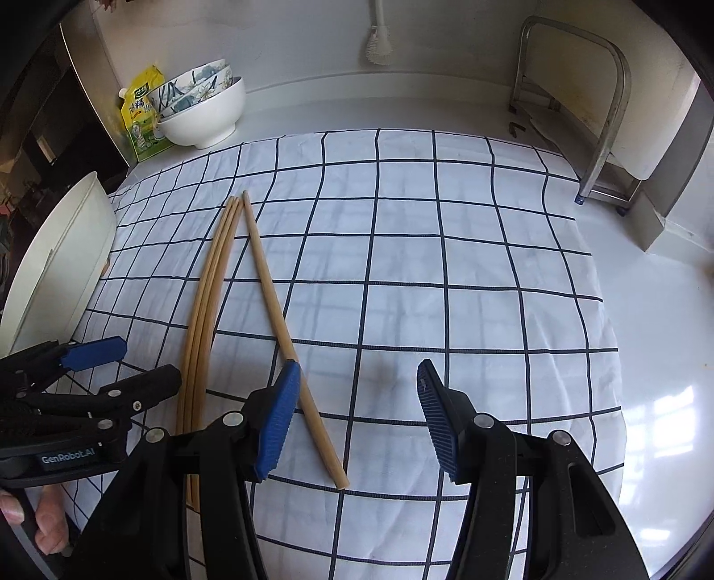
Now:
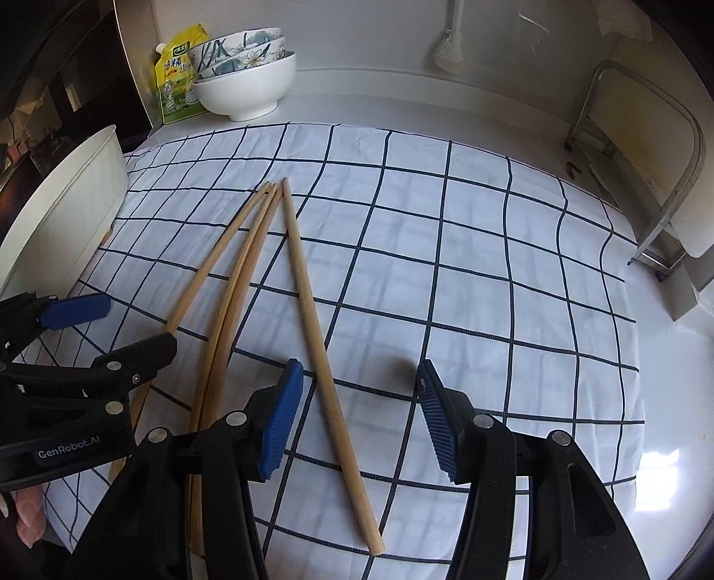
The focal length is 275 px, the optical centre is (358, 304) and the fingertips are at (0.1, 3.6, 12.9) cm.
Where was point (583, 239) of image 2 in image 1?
[522, 188]
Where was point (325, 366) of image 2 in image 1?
[285, 333]
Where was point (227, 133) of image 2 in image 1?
[194, 162]
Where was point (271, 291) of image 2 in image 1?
[240, 281]
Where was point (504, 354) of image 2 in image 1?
[439, 298]
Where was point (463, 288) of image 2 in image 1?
[397, 250]
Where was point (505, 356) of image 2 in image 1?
[441, 300]
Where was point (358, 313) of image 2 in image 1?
[308, 285]
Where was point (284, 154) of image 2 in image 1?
[242, 171]
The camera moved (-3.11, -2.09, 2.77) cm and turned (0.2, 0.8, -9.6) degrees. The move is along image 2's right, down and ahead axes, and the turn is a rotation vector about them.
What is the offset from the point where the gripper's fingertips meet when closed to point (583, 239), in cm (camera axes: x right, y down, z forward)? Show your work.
In image 1: (522, 188)
Lens distortion: too large to triangulate
Estimated depth ≈ 15.7 cm
Right of the camera ≈ 17.6 cm
Down from the camera ≈ -5.1 cm
Offset = (right, down, depth) - fingertips = (17.6, -5.1, 15.7) - (0.1, 3.6, 12.9) = (17.5, -8.7, 2.8) cm
Between the fingers? no
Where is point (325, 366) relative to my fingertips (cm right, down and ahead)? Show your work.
In image 1: (285, 333)
Lens distortion: small
With the camera's turn undone = (285, 333) rotated by (-0.2, -0.8, 9.6) degrees = (277, 321)
Parallax in x = 277 - 325 = -48 px
Pixels from centre = 277 - 358 = -81 px
Depth = (focal length * move right - pixels from centre * move ahead) / parallax = (275 * (-3.11) - (-81) * 2.77) / (-48) = (-855.25 - (-224.37)) / (-48) = -630.88 / (-48) = 13.1 cm
Right of the camera = (x - centre x) * depth / focal length = (325 - 358) * 13.1 / 275 = -1.6 cm
Down from the camera = (y - centre y) * depth / focal length = (366 - 304) * 13.1 / 275 = 3.0 cm
Offset = (right, down, depth) - fingertips = (-1.6, 3.0, 13.1) - (0.1, 3.6, 12.9) = (-1.7, -0.6, 0.2) cm
Between the fingers? yes
